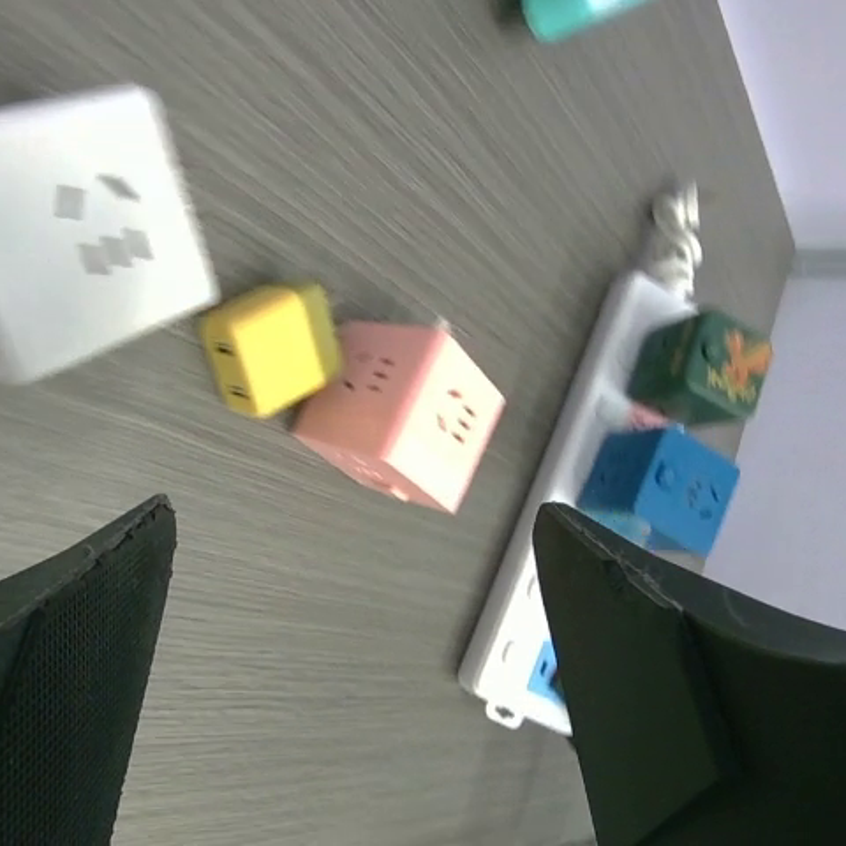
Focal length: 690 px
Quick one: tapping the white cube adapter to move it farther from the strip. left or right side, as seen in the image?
right
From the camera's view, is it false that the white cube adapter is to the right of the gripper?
yes
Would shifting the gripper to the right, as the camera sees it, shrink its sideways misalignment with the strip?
yes
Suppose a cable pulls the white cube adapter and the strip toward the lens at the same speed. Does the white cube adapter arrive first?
yes
